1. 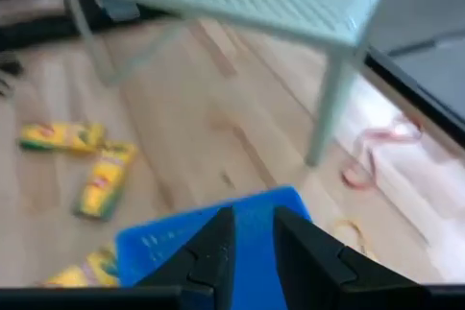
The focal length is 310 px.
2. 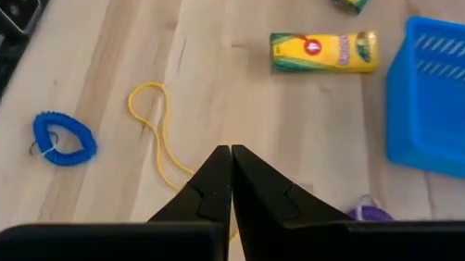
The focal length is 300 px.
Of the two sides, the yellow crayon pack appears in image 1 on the left.
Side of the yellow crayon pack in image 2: right.
